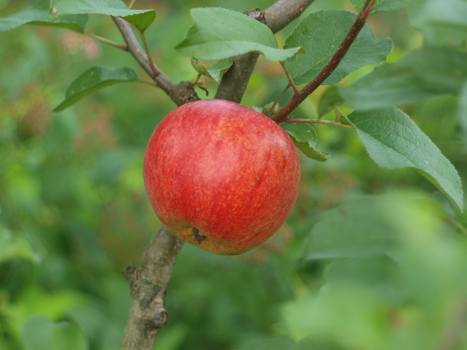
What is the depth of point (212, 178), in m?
0.52
